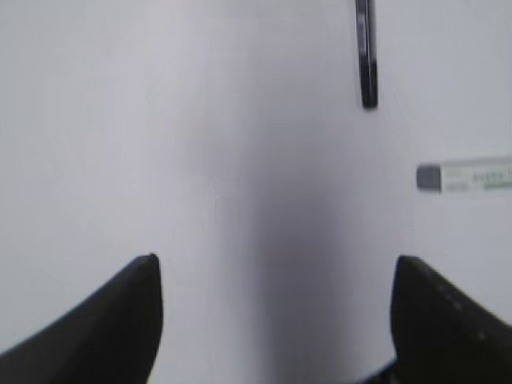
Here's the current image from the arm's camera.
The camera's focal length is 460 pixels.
Question: What's the left-right, up-down, front-back correction to get the jaws on the pen near (369, 33)? Use a full sentence.
Answer: To touch the pen near (369, 33), the robot must shift its gripper 0.051 meters right, 0.054 meters up and 0.154 meters forward.

Question: How far forward must the end effector still travel before its fingertips come level with the eraser near (475, 174)? Use a full sentence.
Answer: The remaining forward travel before the fingers are even with the eraser near (475, 174) is 0.141 meters.

Question: State whether the eraser near (475, 174) appears left or right of the gripper. Use a full sentence.
Answer: The eraser near (475, 174) is positioned to the gripper's right.

